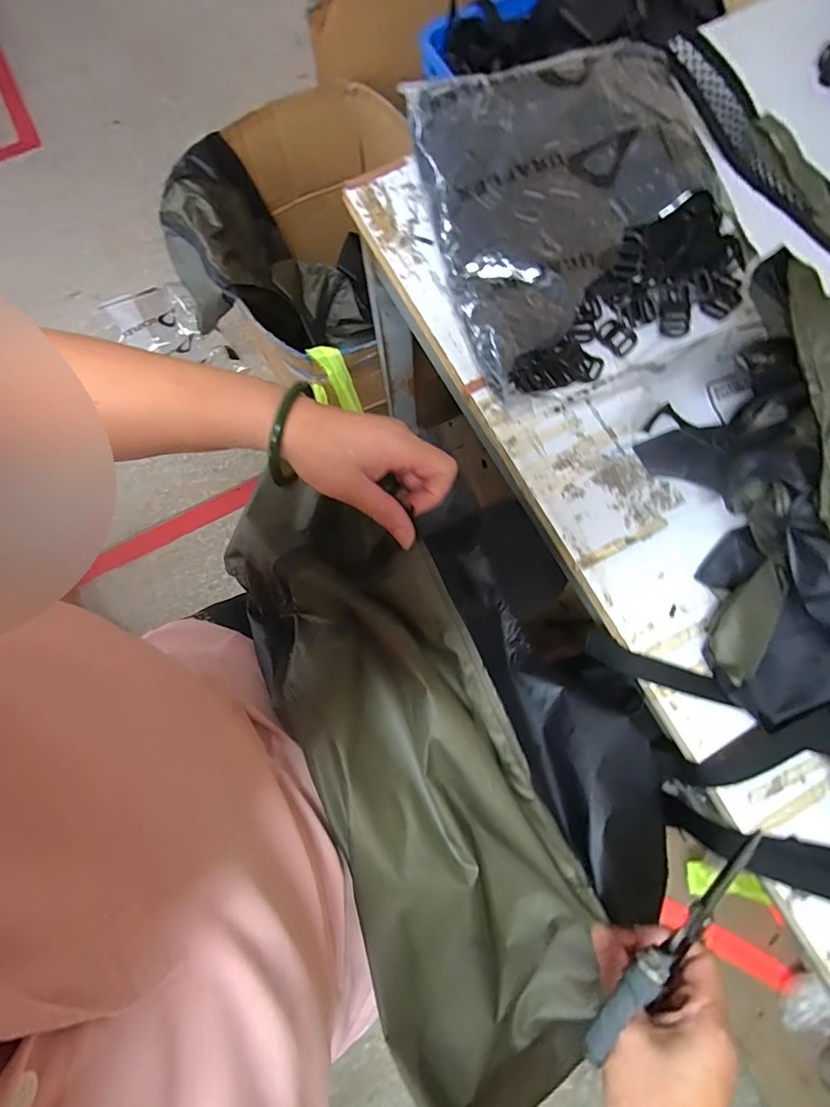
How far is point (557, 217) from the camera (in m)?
0.40
